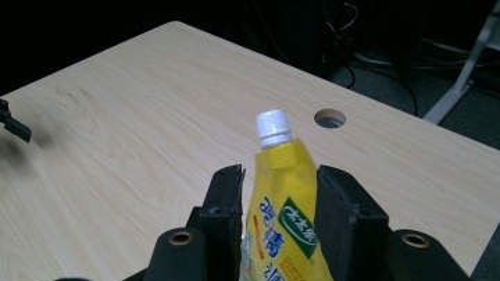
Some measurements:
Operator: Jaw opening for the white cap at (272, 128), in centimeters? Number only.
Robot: 1.8
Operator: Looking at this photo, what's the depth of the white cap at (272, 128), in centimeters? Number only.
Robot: 18.4
